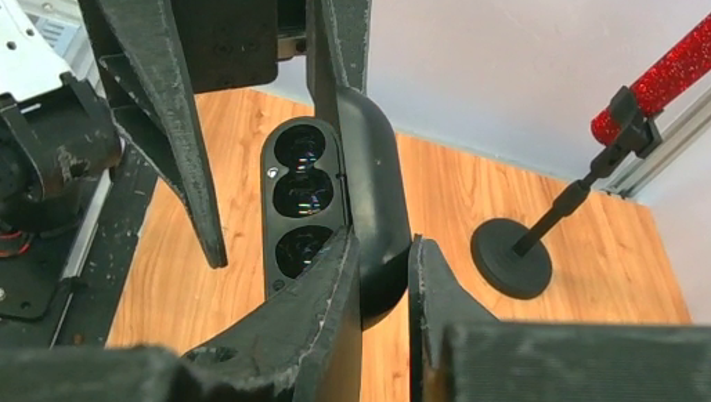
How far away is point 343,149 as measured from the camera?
150mm

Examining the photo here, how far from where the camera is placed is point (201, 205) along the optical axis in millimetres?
166

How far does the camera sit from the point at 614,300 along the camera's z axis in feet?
2.453

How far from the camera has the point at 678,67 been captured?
0.511m

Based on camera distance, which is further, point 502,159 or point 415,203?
point 502,159

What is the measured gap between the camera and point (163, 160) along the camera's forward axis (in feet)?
0.647

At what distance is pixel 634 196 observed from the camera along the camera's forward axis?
93.4 cm

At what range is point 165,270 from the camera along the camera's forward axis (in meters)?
0.559

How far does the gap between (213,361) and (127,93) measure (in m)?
0.140

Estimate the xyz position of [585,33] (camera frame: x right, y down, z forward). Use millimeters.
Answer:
(298, -216, 733)

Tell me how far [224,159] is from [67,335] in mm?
238

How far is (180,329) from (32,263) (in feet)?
0.426

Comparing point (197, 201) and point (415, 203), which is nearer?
point (197, 201)

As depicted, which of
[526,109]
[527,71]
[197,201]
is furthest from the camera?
[526,109]

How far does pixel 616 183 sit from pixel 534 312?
374 mm

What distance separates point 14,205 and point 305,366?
0.488 m

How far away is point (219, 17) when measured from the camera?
0.200 meters

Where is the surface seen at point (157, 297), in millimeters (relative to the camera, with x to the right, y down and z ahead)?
(-172, 84, 540)

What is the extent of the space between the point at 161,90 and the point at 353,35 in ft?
0.186

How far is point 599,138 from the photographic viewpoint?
61.5 cm

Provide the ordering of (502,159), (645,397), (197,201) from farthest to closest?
(502,159), (197,201), (645,397)

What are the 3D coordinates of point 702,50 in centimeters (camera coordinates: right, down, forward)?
(30.5, -13.2, 48.8)

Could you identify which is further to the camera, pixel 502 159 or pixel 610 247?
pixel 502 159
